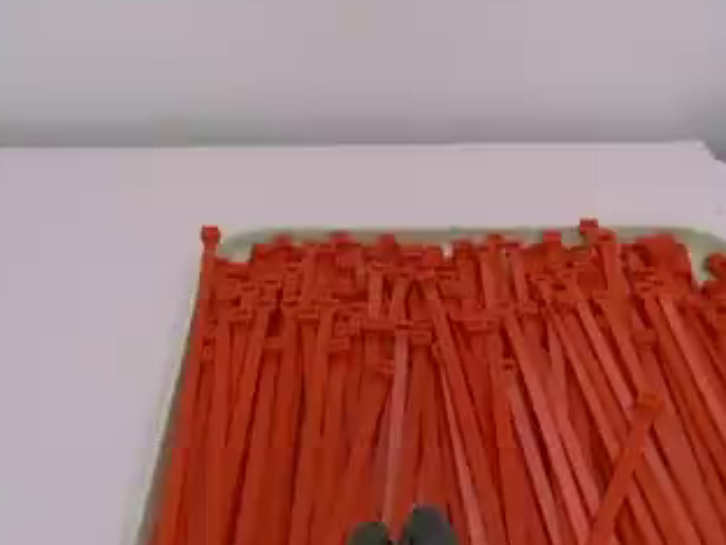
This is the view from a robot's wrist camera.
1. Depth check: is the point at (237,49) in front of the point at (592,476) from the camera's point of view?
No.
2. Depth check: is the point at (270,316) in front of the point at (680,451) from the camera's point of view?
No.
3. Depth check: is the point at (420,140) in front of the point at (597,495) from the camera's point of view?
No.
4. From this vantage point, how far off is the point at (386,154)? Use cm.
55.0 cm.
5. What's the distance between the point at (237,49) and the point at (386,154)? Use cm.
11.1 cm.
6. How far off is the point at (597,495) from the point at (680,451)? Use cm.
3.9 cm.
